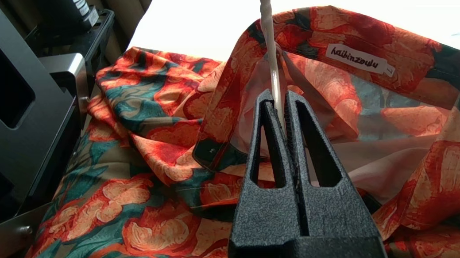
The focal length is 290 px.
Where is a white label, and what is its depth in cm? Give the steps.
Location: (359, 59)
Edges: (327, 48), (394, 71)
Size in the image = √((394 − 327)² + (71 − 48)²) = 71 px
Physical size ≈ 5.3 cm
Depth = focal length × physical size ÷ size in the image = 290 × 5.3 ÷ 71 = 21.6 cm
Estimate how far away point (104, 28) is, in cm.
58.8
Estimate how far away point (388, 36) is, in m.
0.20
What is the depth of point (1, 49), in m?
0.32
